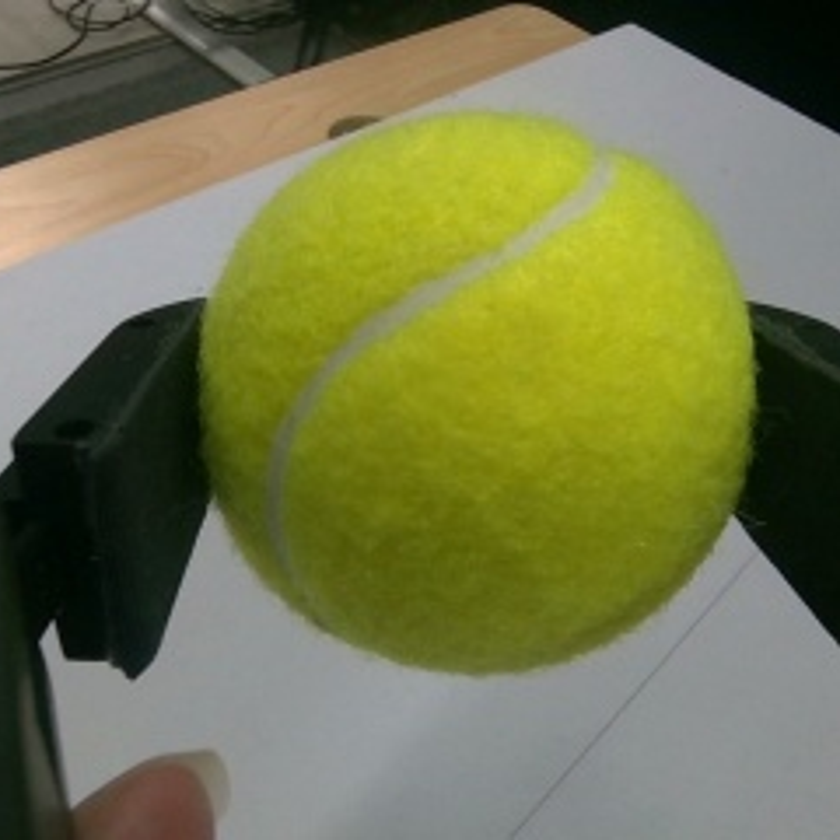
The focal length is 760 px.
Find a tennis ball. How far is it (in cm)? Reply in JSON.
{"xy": [474, 341], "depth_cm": 7.6}
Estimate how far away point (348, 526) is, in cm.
8.2
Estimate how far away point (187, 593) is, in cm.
24.5
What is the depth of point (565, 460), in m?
0.08
